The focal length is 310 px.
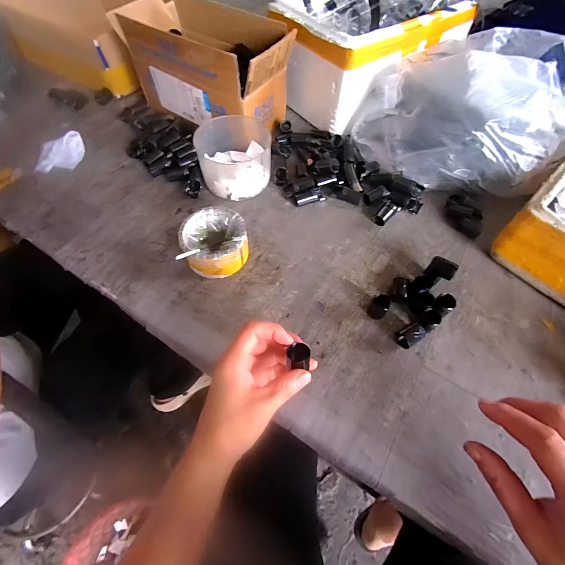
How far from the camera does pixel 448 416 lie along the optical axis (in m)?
0.347

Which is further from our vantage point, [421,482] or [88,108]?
[88,108]

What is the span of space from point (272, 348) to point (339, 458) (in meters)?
0.127

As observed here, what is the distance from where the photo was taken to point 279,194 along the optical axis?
1.625 feet

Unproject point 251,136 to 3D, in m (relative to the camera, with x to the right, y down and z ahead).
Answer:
(-0.052, -0.245, 0.498)

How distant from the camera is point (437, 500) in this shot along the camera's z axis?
313mm

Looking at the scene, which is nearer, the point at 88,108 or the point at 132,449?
the point at 88,108

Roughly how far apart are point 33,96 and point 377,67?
66.2cm

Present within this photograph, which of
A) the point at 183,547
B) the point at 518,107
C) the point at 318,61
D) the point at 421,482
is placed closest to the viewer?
the point at 183,547

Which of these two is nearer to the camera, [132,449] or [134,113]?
[134,113]

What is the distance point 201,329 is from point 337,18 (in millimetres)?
617

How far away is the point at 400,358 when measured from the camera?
1.230 ft

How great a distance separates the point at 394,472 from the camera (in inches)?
12.63

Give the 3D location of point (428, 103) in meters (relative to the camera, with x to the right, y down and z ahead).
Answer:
(0.220, -0.272, 0.443)

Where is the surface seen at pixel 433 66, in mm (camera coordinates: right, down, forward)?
(216, -311, 416)

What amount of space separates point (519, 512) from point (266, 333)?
218 mm

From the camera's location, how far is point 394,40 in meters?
0.465

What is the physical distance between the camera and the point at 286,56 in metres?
0.461

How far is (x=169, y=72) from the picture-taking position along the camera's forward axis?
490mm

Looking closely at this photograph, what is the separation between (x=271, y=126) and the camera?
0.545 metres

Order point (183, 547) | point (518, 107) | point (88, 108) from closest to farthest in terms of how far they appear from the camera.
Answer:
point (183, 547), point (518, 107), point (88, 108)

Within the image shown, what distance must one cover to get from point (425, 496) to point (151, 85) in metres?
0.716

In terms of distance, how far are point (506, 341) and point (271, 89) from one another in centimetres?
49.9
